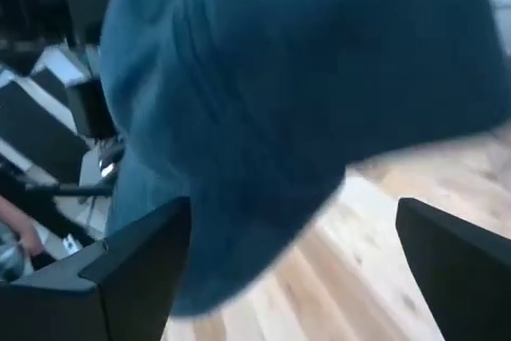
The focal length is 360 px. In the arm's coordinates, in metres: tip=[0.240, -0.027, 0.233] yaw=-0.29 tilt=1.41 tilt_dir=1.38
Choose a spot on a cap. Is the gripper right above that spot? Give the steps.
Cap: at (314, 92)
Going straight down, the gripper lands at: (294, 210)
Gap right in the picture ≈ 0.024 m
Gap up in the picture ≈ 0.000 m
Picture right, in the arm's axes = (cos(yaw), sin(yaw)) = (cos(-0.29), sin(-0.29)) = (0.958, -0.286)
Picture up, in the arm's axes = (-sin(yaw), cos(yaw)) = (0.286, 0.958)
Move = gap right × picture right + gap up × picture up = 0.024 × (0.958, -0.286) + 0.000 × (0.286, 0.958) = (0.023, -0.007) m
Target = tip + move = (0.240, -0.027) + (0.023, -0.007) = (0.263, -0.034) m
Distance to move = √(0.023² + (-0.007)²) = 0.024 m
Lined up (within 0.02 m)? 0.024 ≥ 0.02, so no
